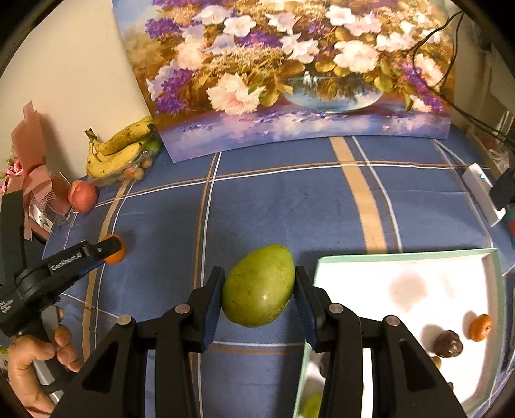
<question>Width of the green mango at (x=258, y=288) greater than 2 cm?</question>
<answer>Yep</answer>
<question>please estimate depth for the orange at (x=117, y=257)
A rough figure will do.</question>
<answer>20 cm</answer>
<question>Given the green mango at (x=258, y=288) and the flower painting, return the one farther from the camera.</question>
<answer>The flower painting</answer>
